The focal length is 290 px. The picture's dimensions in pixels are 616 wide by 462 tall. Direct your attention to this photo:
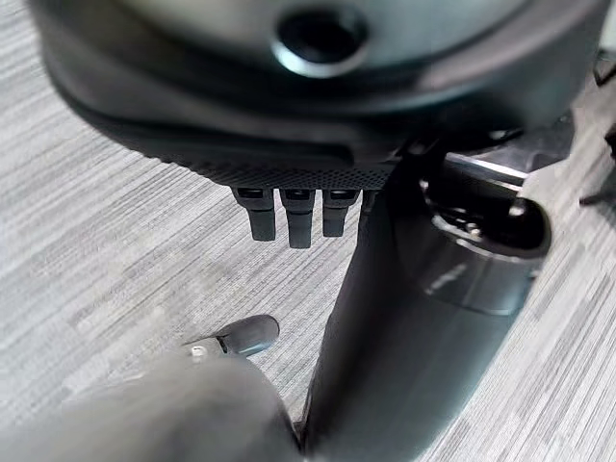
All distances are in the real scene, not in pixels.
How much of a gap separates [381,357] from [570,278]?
0.985 m

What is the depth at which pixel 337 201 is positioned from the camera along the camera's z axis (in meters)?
0.125

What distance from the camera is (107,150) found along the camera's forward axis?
1.759ft

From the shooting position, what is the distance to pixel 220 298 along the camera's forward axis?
54.1cm

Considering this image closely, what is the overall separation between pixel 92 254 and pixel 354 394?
0.603 meters

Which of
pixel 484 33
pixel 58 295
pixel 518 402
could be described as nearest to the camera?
pixel 484 33

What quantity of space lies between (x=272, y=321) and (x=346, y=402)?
0.497 meters

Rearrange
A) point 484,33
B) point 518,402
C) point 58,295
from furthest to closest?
1. point 518,402
2. point 58,295
3. point 484,33

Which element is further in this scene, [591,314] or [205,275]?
[591,314]

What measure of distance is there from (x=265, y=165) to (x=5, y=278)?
0.650 metres

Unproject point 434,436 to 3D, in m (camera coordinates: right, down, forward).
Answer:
(0.025, 0.043, 0.064)

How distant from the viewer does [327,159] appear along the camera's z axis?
0.224 feet

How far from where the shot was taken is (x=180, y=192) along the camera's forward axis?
555 millimetres

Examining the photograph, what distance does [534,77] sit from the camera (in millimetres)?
47

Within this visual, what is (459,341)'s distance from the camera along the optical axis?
0.050 meters

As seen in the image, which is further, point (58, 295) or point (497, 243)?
point (58, 295)

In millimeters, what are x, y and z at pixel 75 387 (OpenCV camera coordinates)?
(-404, 238, 472)

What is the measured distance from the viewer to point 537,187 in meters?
0.792

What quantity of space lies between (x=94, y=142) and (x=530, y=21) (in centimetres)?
68.3

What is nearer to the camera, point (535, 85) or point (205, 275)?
point (535, 85)

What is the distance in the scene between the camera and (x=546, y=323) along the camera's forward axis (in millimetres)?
735

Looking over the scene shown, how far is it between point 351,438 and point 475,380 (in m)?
0.031

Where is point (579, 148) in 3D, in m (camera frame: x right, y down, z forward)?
(0.775, -0.281, 0.867)
